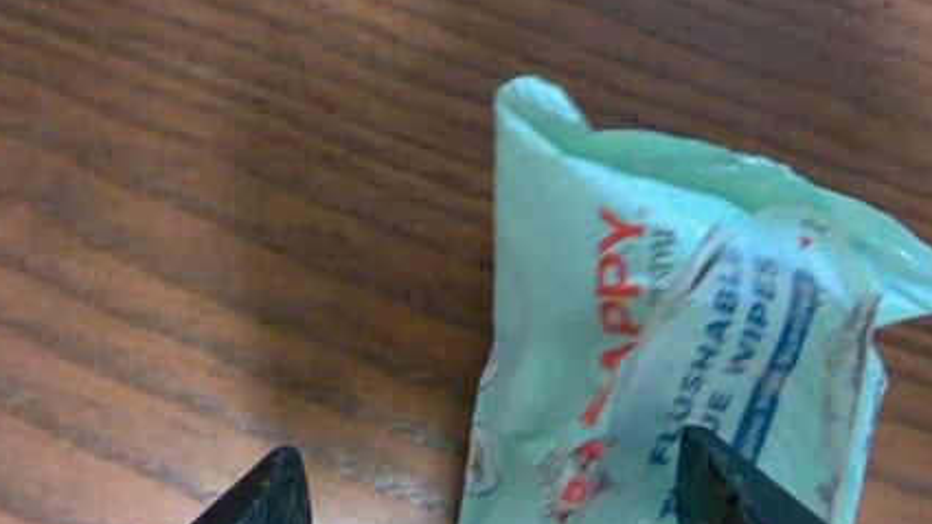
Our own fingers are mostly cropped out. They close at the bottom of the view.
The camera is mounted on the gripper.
Based on the wrist camera, what up or down move of the end effector aligns it with the green packet? Tell me briefly. Approximately 2.7 centimeters up.
